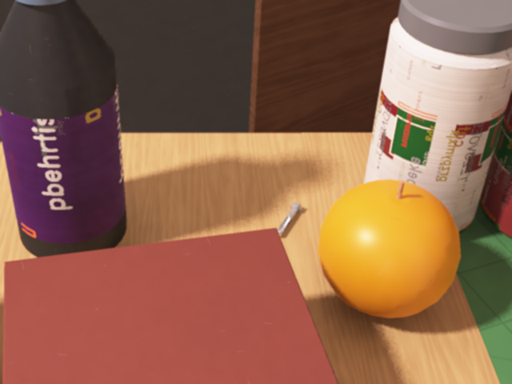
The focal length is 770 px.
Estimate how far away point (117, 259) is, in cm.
34.7
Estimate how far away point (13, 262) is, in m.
0.34
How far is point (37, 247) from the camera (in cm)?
42.3
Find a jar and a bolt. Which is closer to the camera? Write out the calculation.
Jar: at (443, 99), depth ≈ 38.9 cm
Bolt: at (290, 217), depth ≈ 45.9 cm
Compare the depths: 38.9 < 45.9
Answer: jar
